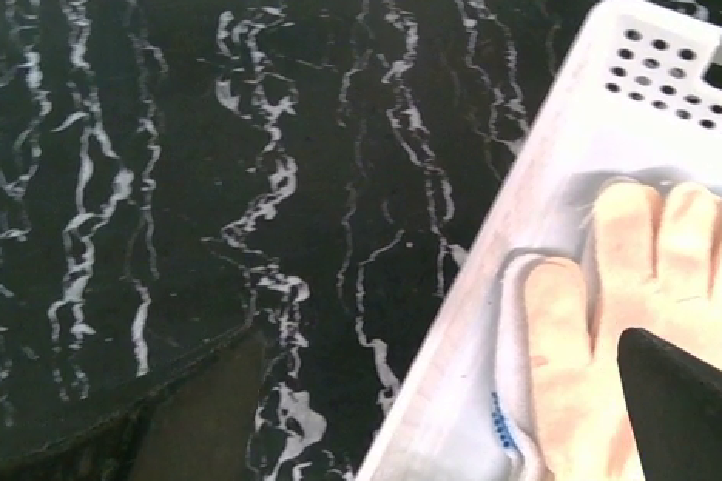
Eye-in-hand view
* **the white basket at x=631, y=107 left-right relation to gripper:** right
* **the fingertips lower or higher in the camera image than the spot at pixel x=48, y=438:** higher
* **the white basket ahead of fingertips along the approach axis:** 23.1 centimeters
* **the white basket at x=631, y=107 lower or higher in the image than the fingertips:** higher
